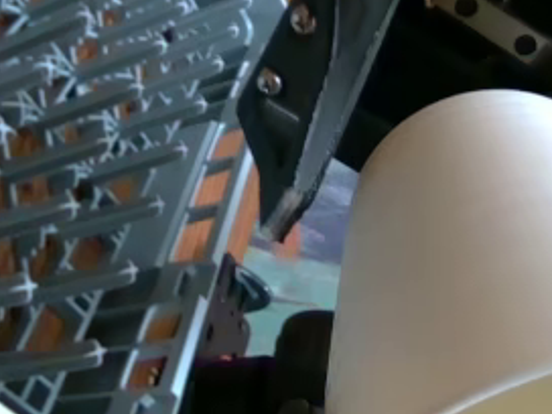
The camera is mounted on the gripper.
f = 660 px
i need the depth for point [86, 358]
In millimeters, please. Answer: around 330 mm
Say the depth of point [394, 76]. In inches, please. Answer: around 7.4 in
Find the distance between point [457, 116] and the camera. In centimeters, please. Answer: around 13.1 cm
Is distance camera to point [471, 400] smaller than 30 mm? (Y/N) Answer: N
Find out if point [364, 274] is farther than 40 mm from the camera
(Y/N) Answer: Y
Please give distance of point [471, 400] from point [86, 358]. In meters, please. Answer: around 0.290 m
